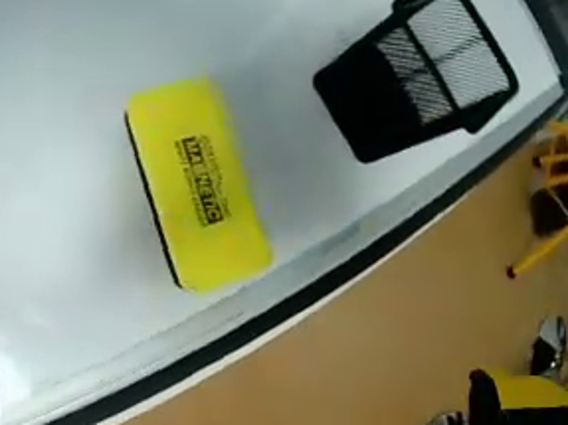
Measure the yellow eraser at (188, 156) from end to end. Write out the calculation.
Actual size ≈ 10.6 cm
Endpoints: (166, 86), (227, 282)
Size in the image = √((227 − 166)² + (282 − 86)²) = 205 px
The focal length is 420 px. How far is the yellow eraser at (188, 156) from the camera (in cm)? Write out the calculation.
Depth = focal length × actual size ÷ size in the image = 420 × 10.6 ÷ 205 = 21.7 cm
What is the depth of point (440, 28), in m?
0.23
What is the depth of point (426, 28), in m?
0.23
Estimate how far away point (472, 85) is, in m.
0.23
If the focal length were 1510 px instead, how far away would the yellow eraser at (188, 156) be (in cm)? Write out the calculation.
Depth = focal length × actual size ÷ size in the image = 1510 × 10.6 ÷ 205 = 78.1 cm
